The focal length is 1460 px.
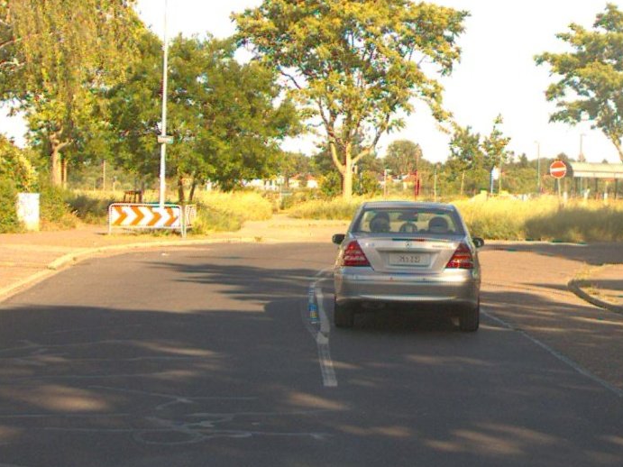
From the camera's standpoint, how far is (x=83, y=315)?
18436 millimetres

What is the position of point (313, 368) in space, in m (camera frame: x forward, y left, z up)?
(12.80, -0.02, -1.12)

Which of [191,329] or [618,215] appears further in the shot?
[618,215]

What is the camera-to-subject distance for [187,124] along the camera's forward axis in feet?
162

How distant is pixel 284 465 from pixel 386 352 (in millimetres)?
6058

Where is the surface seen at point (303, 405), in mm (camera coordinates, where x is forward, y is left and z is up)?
(10594, 53, -1180)

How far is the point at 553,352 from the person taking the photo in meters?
14.5

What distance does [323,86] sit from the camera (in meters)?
70.5

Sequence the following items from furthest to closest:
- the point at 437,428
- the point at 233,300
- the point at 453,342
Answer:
1. the point at 233,300
2. the point at 453,342
3. the point at 437,428

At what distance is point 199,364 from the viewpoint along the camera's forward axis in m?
13.1

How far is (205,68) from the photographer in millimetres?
51038

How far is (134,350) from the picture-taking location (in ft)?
46.6

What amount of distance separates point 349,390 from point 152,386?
1.56 meters

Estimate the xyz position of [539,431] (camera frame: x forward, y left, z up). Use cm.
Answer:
(957, -150, -124)

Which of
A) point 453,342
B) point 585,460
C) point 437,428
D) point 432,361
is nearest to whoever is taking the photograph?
point 585,460

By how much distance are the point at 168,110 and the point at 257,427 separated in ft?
131

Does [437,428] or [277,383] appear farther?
[277,383]

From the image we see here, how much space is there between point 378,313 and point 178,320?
8.72 feet

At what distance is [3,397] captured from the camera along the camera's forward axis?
10990mm

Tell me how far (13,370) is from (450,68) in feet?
203

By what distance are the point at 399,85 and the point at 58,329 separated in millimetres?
55313

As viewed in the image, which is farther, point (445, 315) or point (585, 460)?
point (445, 315)

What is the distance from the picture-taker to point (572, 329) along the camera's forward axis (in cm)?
1714
